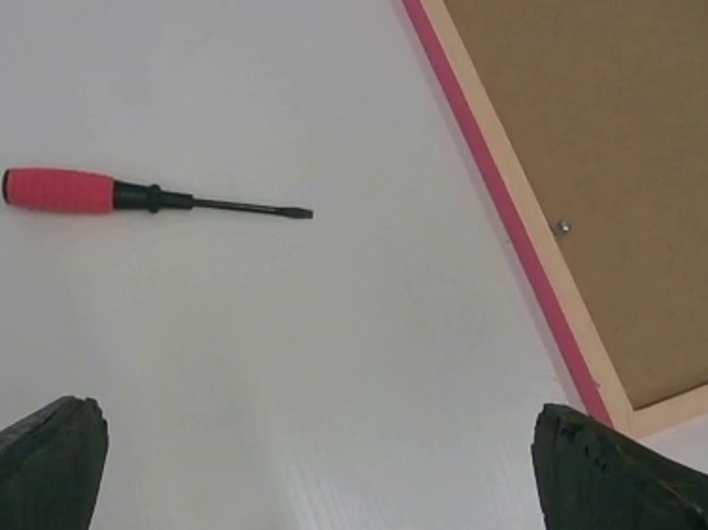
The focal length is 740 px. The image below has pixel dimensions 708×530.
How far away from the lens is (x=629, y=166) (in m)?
0.455

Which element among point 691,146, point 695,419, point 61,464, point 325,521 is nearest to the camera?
point 61,464

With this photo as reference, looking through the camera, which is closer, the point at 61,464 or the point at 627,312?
the point at 61,464

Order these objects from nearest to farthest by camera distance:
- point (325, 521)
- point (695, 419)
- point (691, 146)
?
point (325, 521) → point (695, 419) → point (691, 146)

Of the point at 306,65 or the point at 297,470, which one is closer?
the point at 297,470

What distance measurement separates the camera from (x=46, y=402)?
356mm

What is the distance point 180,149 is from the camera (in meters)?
0.418

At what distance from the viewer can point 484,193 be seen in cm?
44.0

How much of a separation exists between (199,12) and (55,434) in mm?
380

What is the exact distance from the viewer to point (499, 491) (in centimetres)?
37.8

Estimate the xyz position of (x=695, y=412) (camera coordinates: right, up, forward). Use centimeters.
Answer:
(18.6, -8.1, 40.3)

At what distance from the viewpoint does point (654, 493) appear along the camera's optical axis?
94 millimetres

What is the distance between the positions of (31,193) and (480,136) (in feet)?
0.820

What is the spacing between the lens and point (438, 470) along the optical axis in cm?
37.7

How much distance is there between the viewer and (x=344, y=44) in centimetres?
46.2

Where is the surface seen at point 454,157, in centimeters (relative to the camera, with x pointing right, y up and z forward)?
(5.9, 6.3, 44.6)

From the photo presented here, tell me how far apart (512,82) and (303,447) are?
0.255 meters

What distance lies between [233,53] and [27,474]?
37.3cm

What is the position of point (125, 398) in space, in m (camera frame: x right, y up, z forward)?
(-0.115, -0.067, 0.364)

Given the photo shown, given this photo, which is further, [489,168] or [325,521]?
[489,168]

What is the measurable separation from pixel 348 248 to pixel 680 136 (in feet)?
0.733

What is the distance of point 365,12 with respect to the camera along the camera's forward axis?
1.551 feet

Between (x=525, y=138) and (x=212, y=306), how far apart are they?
0.210 meters
